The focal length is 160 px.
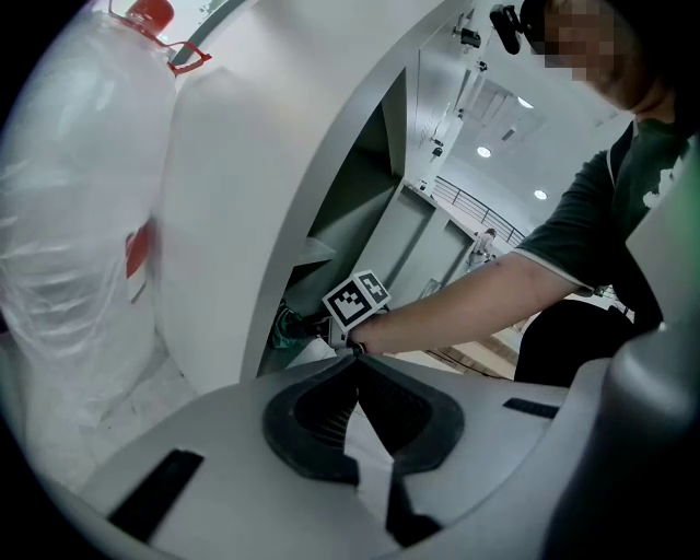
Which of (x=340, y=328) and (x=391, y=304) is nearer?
(x=340, y=328)

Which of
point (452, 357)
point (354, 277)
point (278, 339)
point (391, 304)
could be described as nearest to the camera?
point (354, 277)

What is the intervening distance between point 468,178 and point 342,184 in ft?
24.79

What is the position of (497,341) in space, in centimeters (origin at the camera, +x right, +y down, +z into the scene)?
(102.6, 45.3, 89.2)

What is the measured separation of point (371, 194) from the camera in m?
0.33

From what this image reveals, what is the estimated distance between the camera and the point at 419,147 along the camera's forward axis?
262 mm

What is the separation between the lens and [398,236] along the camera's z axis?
347 millimetres

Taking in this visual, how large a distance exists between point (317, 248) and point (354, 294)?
14.1cm

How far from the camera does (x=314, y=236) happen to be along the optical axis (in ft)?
1.25

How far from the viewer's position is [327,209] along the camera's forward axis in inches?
14.24

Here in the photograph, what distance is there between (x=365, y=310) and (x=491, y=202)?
7947 mm

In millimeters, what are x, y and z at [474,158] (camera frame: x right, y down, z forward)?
(4646, -4516, 4549)

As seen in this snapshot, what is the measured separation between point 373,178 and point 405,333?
1.009ft

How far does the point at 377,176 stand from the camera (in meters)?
0.32

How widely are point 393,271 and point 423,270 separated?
8.1 cm

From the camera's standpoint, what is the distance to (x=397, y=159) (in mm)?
229

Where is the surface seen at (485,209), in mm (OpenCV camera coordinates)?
(5350, -2720, 5252)

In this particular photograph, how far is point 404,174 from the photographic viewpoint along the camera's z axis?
28.3 cm

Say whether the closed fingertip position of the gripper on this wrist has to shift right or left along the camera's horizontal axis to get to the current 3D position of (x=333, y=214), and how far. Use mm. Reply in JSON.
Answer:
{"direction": "left", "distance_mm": 49}

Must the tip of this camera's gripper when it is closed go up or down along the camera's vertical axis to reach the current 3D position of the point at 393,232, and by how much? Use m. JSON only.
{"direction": "up", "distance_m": 0.151}

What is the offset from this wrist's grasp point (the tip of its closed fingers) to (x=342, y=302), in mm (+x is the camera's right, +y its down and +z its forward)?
(-19, -18, 124)

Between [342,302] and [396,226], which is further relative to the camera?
[396,226]

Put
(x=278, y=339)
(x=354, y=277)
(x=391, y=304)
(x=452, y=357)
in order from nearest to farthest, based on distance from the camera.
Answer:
(x=354, y=277), (x=278, y=339), (x=391, y=304), (x=452, y=357)

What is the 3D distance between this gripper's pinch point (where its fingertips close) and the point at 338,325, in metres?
0.13

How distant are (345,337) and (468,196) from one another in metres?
7.61

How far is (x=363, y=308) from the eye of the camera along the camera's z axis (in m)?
0.23

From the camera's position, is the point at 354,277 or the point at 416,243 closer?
the point at 354,277
